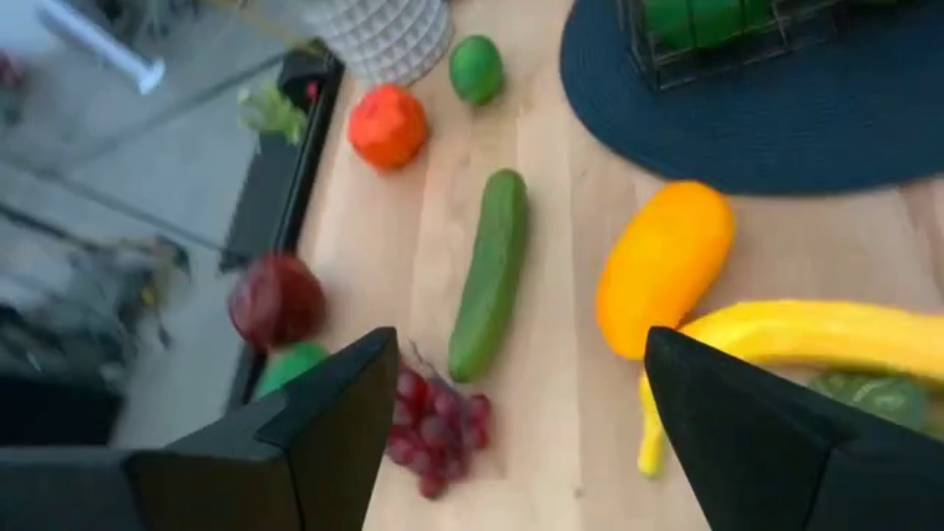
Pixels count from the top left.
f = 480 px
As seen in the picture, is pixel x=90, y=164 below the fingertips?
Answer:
No
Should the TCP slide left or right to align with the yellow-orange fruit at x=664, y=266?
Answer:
Right
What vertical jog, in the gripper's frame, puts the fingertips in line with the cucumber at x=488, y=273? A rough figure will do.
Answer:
Down: 6 centimeters
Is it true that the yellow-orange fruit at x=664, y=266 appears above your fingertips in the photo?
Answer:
Yes
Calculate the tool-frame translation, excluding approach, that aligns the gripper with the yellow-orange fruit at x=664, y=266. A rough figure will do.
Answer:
Right: 9 centimeters / down: 3 centimeters
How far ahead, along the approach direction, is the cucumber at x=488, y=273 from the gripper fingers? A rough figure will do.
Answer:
Approximately 21 centimeters
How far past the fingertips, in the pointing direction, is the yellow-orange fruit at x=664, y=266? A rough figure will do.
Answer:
Approximately 15 centimeters
